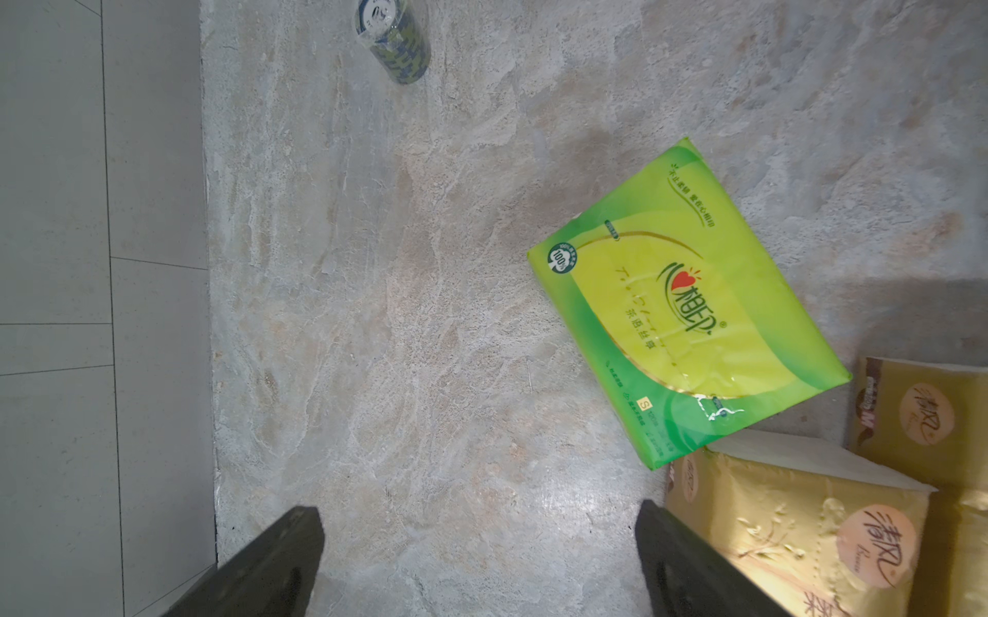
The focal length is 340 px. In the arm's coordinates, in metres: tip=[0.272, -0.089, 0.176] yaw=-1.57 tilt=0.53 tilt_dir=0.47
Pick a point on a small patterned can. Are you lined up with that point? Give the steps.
Small patterned can: at (392, 40)
Spot straight below the gripper: (539, 393)
Gap right in the image ≈ -0.093 m
Gap up in the image ≈ 0.230 m
Image right, in the arm's axes = (cos(yaw), sin(yaw)) = (cos(-1.57), sin(-1.57)) = (0.001, -1.000)
Image up, in the arm's axes = (-sin(yaw), cos(yaw)) = (1.000, 0.001)
Move = gap right × image right + gap up × image up = -0.093 × (0.001, -1.000) + 0.230 × (1.000, 0.001) = (0.230, 0.093) m
New position = tip + move = (0.272, -0.089) + (0.230, 0.093) = (0.502, 0.004) m
Distance to move = √(0.230² + 0.093²) = 0.248 m
Lined up (within 0.02 m)? 0.248 ≥ 0.02, so no
